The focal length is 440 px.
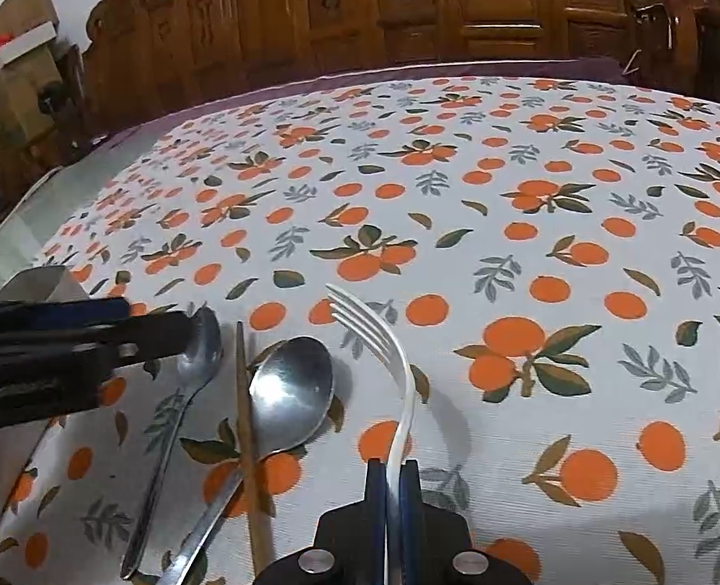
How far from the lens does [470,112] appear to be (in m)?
0.409

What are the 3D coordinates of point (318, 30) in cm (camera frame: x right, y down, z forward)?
(-13.3, -78.9, 115.8)

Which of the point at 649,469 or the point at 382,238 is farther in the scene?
the point at 382,238

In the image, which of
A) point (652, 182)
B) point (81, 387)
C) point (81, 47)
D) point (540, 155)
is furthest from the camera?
point (81, 47)

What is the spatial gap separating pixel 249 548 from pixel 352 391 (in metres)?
0.080

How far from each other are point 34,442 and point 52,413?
0.550 ft

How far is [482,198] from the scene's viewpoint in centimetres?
28.2

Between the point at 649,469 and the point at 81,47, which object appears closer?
the point at 649,469

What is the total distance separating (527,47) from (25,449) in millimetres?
1205

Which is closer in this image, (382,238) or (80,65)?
(382,238)

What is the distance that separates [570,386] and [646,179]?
0.663 ft

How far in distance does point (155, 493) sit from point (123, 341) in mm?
75

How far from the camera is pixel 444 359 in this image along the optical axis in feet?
0.624

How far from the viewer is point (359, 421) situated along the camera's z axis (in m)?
0.176

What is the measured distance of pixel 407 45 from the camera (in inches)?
42.41

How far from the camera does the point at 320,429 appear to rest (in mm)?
178

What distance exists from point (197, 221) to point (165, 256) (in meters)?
0.045

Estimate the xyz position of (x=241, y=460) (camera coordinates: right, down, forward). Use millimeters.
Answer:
(-51, 68, 172)

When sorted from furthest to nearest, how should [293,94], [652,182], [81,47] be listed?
[81,47] → [293,94] → [652,182]

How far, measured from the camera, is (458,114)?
410mm

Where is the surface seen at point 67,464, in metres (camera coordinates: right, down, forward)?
(-0.169, 0.088, 0.198)

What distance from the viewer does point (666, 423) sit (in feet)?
0.451

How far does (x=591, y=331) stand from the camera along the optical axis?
181 millimetres
